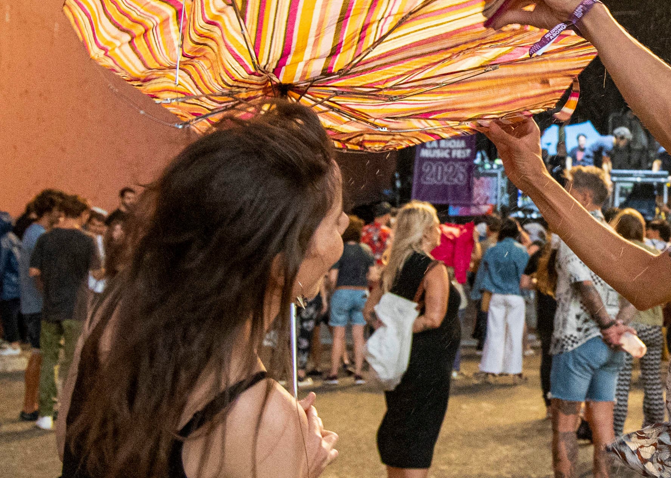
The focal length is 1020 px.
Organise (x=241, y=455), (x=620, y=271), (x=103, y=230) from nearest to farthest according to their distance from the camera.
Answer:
(x=241, y=455) → (x=620, y=271) → (x=103, y=230)

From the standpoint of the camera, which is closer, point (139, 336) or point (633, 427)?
point (139, 336)

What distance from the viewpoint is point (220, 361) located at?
1.61m

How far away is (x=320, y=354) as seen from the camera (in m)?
13.1

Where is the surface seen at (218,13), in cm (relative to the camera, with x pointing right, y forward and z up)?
(-27, 236, 52)

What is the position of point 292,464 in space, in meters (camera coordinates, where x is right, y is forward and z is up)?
(-0.06, 1.59, -0.34)

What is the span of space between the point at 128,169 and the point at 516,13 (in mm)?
18016

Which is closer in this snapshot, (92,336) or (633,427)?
(92,336)

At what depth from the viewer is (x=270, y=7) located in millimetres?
2306

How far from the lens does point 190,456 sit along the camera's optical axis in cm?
161

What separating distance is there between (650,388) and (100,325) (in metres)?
6.83

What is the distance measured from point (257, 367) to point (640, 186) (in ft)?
75.4

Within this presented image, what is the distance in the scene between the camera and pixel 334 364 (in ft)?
36.5

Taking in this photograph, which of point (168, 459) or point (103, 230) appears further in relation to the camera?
point (103, 230)

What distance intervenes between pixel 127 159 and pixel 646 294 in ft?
57.5

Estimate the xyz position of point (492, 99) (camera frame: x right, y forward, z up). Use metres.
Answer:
(0.42, 2.71, 0.38)

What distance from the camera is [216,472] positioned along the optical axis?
160cm

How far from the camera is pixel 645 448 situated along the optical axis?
6.61ft

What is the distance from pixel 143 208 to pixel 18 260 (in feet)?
38.7

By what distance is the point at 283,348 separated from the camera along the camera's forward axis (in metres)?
1.82

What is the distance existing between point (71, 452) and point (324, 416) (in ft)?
24.6

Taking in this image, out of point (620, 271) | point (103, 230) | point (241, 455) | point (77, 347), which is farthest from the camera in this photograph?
point (103, 230)

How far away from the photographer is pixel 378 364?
582 centimetres
